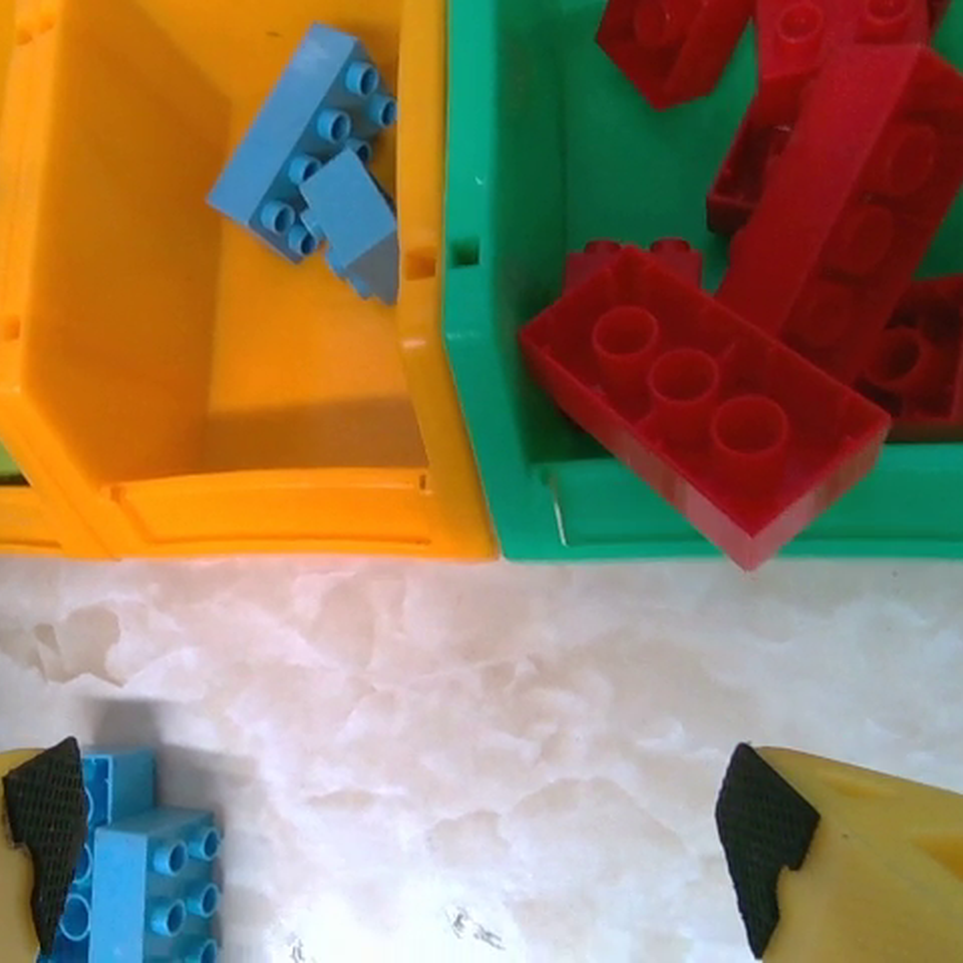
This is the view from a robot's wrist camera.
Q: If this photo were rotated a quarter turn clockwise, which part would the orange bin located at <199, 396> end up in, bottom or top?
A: top
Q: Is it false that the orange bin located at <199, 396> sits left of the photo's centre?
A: no
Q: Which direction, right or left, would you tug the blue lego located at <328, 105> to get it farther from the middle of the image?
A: left
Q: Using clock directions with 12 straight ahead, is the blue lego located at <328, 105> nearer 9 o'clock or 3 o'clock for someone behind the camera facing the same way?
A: 9 o'clock
